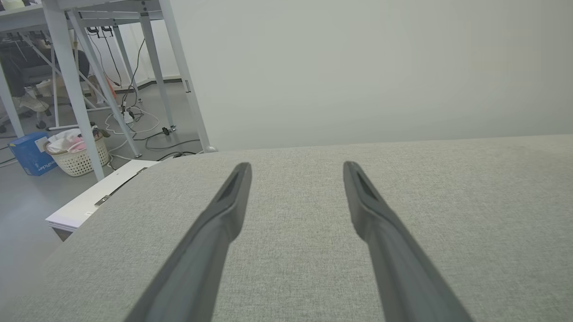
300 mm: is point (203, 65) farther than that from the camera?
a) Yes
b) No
a) Yes
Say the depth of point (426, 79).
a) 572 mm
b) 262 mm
a) 572 mm
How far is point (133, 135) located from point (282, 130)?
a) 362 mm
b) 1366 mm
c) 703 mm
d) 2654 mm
b) 1366 mm
